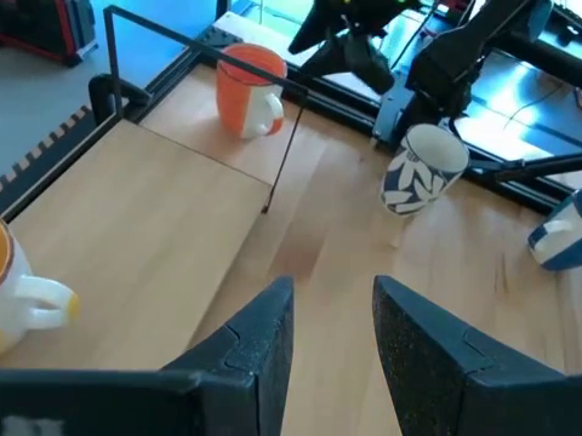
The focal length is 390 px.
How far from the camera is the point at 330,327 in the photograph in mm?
424

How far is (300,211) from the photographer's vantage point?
50.6cm

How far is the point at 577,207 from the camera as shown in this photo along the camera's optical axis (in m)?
0.496

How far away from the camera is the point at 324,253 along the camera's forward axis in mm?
478

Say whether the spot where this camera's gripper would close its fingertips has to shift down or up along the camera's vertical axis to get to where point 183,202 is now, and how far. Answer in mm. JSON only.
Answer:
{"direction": "up", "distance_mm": 36}

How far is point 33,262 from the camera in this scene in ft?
1.113

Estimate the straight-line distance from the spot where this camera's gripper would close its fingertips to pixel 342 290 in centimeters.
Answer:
35.4

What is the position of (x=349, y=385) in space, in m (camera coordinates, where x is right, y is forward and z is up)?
(0.059, 0.392, -0.169)

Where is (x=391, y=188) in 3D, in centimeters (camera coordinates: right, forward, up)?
(13.3, 51.9, 3.9)

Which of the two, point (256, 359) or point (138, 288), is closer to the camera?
point (256, 359)

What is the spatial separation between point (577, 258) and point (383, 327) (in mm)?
555

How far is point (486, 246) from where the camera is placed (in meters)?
0.555

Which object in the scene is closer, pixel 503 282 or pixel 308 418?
pixel 308 418

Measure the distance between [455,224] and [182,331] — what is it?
0.411 meters

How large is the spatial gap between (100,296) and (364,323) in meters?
0.270

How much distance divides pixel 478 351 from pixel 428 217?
523 millimetres

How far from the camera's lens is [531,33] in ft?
2.881

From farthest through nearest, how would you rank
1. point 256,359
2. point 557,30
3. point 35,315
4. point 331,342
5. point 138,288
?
1. point 557,30
2. point 331,342
3. point 138,288
4. point 35,315
5. point 256,359

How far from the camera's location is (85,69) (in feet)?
5.710

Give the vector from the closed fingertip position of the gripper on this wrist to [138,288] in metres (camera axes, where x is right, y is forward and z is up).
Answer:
(-0.147, 0.241, -0.043)

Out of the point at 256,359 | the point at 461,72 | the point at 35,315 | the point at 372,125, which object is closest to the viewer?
the point at 256,359

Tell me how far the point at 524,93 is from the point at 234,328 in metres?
3.188

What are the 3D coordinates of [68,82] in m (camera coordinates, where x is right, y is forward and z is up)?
(-0.943, 1.668, 0.573)

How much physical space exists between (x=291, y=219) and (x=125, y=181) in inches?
7.76

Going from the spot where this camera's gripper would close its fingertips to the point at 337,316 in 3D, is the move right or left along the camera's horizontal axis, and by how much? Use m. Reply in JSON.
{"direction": "right", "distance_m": 0.040}

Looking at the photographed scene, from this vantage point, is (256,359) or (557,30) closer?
(256,359)

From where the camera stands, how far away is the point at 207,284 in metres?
0.369
